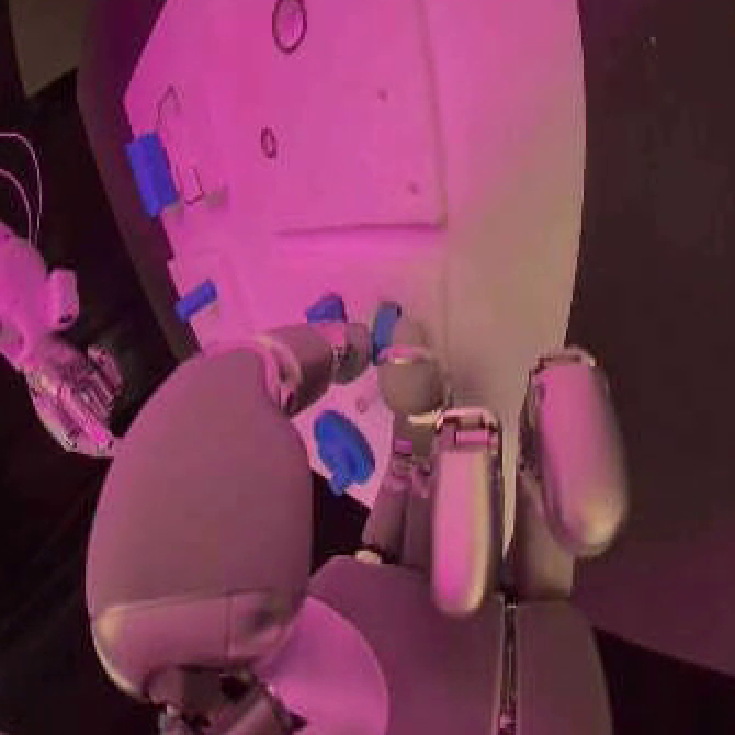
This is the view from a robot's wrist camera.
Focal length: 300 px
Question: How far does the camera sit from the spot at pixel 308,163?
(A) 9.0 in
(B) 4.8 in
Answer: (B) 4.8 in

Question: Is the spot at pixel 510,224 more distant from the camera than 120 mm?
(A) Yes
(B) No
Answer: (B) No

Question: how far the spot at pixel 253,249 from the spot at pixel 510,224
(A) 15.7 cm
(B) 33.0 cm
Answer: (A) 15.7 cm

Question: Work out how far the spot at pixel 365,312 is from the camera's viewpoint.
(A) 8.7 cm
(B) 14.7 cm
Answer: (B) 14.7 cm

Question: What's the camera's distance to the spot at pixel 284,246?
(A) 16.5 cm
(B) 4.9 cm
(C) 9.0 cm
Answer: (A) 16.5 cm

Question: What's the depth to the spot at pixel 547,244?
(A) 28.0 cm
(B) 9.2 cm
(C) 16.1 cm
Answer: (B) 9.2 cm

